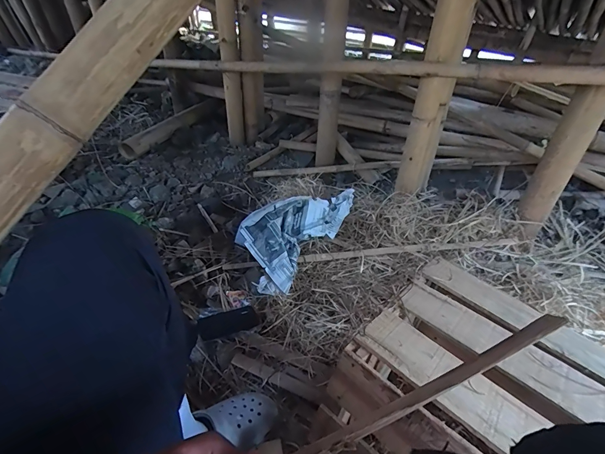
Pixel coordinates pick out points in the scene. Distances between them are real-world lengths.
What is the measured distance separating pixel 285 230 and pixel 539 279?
31.06 inches

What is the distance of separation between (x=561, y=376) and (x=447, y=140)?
1.352m

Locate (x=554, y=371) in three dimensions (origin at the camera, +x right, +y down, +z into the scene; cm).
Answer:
(35.4, 20.3, 46.8)

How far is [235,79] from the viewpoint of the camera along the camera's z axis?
155.0cm

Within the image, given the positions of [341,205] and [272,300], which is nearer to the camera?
[272,300]

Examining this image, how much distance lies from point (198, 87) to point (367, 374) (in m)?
2.046

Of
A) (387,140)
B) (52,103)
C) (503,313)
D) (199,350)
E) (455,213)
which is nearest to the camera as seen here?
(52,103)

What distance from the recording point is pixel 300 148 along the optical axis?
1.707 m

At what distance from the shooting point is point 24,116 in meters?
0.311

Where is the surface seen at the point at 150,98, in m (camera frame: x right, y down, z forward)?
(-0.930, -0.786, 2.048)

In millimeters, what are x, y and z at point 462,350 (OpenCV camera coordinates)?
(225, 174, 470)

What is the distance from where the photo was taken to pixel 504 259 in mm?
1099

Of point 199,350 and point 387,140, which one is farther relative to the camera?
point 387,140

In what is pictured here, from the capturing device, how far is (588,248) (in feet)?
3.579

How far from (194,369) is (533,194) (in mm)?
1193

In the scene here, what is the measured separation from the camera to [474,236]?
113.9 centimetres

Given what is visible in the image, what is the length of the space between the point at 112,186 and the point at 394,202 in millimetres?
1114

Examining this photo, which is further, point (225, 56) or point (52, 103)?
point (225, 56)

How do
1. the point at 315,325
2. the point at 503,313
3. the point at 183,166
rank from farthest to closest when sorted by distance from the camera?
the point at 183,166
the point at 315,325
the point at 503,313

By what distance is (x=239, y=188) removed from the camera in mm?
1466

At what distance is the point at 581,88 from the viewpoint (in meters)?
0.981

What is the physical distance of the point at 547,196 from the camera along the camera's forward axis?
1120mm

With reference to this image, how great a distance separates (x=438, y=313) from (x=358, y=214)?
77.3 cm
